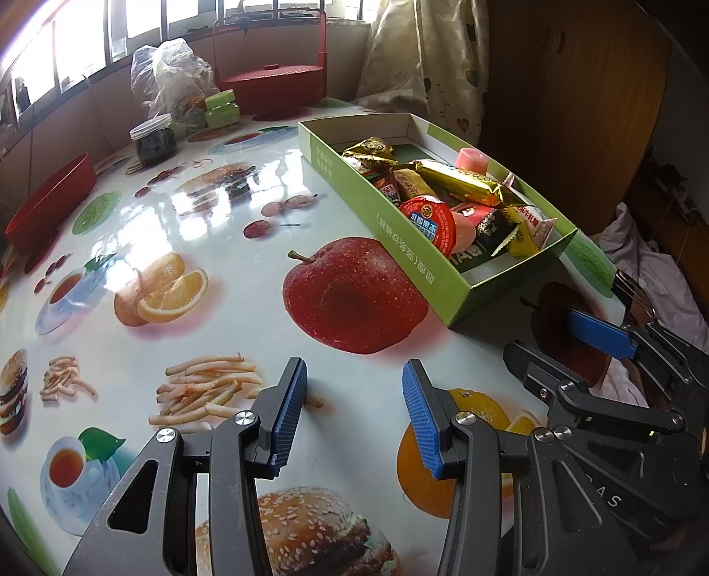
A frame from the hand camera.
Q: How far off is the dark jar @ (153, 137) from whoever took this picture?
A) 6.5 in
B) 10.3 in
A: B
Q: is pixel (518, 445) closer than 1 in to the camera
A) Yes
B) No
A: B
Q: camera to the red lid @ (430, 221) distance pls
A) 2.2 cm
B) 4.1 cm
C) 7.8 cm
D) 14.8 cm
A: D
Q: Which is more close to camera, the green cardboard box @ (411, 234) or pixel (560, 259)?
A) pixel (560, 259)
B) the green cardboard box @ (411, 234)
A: B
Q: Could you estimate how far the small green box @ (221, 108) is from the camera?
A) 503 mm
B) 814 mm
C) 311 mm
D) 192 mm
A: C
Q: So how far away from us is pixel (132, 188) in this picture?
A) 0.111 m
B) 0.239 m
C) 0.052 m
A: B
